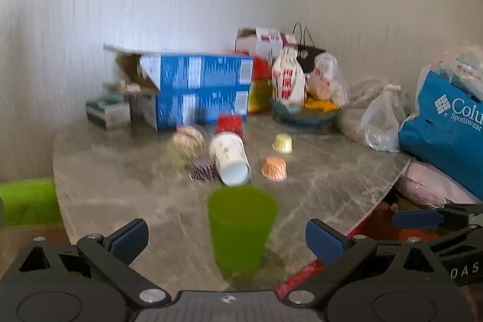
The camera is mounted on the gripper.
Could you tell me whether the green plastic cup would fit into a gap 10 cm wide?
Yes
